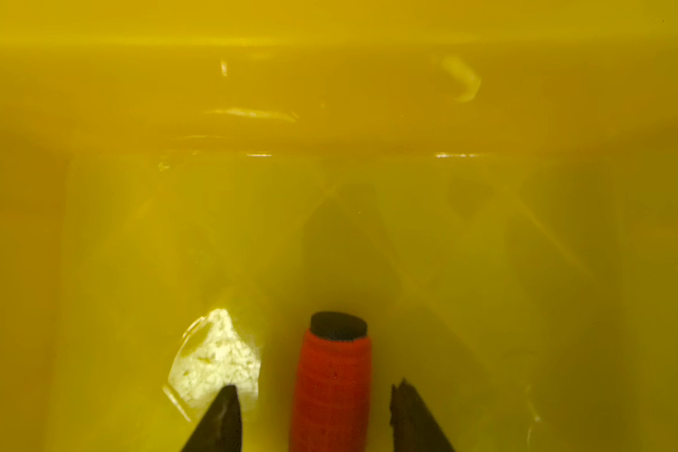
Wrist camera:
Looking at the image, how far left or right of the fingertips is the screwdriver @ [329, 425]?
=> Right 0.3 cm
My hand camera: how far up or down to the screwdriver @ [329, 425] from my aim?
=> Down 0.2 cm
